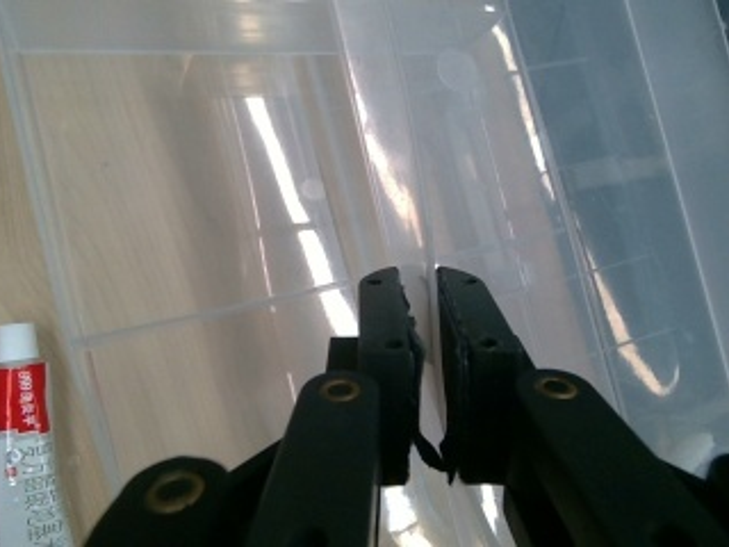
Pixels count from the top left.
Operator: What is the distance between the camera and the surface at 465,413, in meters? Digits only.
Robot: 0.079
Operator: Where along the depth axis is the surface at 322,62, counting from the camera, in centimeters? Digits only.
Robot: 31.3
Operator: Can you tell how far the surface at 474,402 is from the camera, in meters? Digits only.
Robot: 0.078
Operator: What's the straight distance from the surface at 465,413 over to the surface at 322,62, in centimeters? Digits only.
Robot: 28.4
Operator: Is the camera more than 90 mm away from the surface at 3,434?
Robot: yep
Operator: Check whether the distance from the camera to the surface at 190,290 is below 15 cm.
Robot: nope
